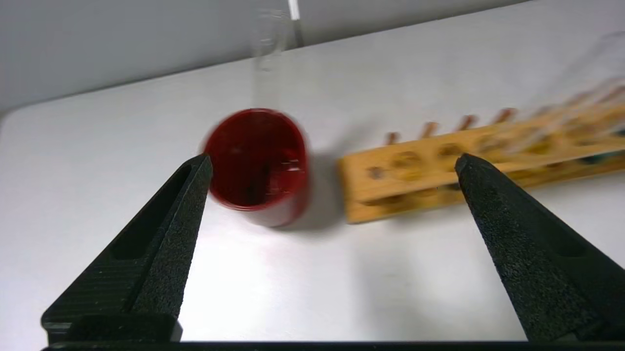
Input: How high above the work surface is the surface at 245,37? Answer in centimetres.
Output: Its height is 2.5 centimeters.
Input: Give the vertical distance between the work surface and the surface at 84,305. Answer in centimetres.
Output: Its height is 23.3 centimeters.
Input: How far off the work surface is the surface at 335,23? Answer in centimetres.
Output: Its height is 1.7 centimeters.
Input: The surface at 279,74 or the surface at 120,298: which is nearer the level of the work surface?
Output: It's the surface at 279,74.
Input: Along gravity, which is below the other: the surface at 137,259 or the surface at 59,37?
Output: The surface at 59,37 is lower.
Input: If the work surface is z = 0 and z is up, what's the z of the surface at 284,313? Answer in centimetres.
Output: It's 0.0 centimeters up.
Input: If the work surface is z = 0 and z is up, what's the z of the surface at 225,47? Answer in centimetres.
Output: Its height is 1.8 centimeters.
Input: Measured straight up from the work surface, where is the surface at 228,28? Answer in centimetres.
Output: Its height is 4.3 centimeters.
